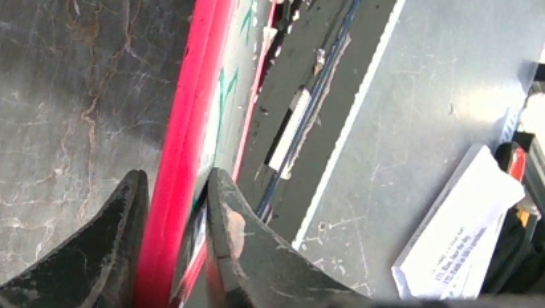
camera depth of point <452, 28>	65 cm.
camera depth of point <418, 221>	67 cm.
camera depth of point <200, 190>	13 cm.
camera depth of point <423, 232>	67 cm.
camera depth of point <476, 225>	71 cm.
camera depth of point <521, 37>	82 cm.
